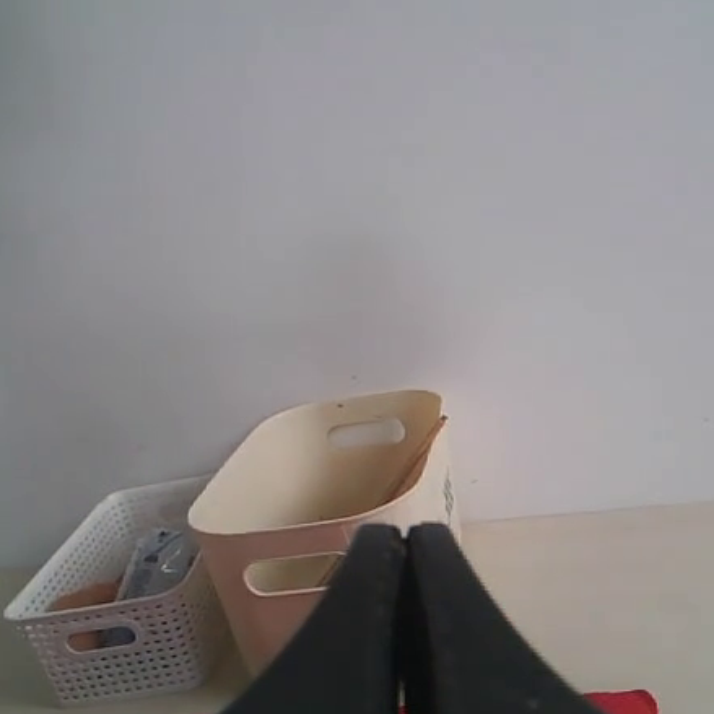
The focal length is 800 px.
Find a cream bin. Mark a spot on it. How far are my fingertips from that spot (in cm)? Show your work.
Where the fingertips would meet: at (408, 584), depth ≈ 12.0 cm
Cream bin: at (322, 490), depth ≈ 77.7 cm
Ahead = object depth - fingertip depth = 77.7 - 12.0 = 65.7 cm
Right of the fingertips ≈ -7.5 cm
Down from the fingertips ≈ 9.4 cm
Distance = √(ahead² + right² + down²) = √(65.7² + (-7.5)² + 9.4²) = 66.8 cm
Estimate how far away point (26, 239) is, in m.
0.761
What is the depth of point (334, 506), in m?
0.781
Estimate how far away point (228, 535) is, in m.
0.535
